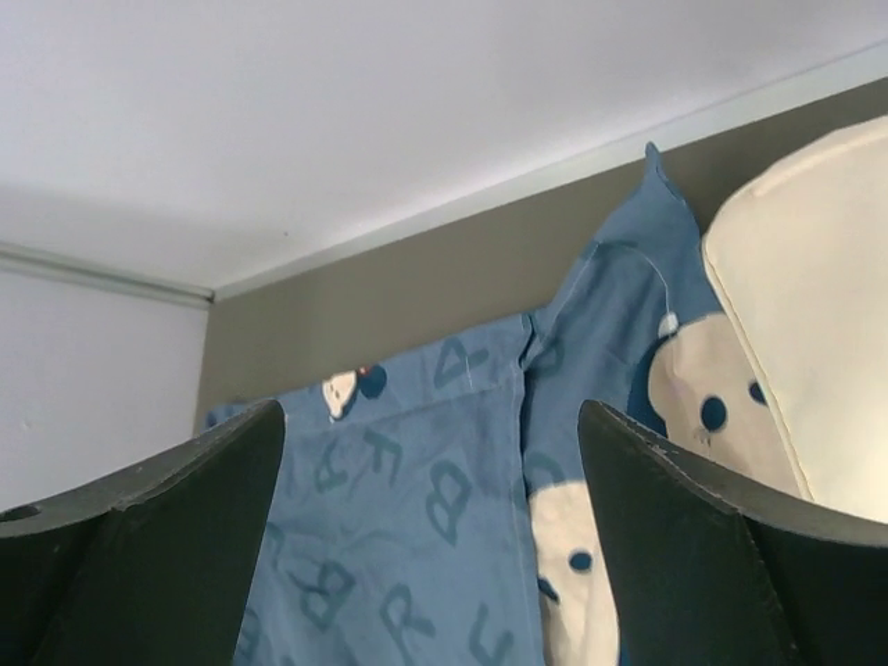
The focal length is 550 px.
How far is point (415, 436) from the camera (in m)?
0.447
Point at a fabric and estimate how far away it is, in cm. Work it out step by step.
Pixel: (794, 253)
Edges: (795, 153), (795, 484)
Apparent size = 484 - 153 = 331 px
Actual size ≈ 13.3 cm
Distance = focal length · actual size / apparent size = 550 · 13.3 / 331 = 22.1 cm
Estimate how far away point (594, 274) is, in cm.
34.7
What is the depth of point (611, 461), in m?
0.123
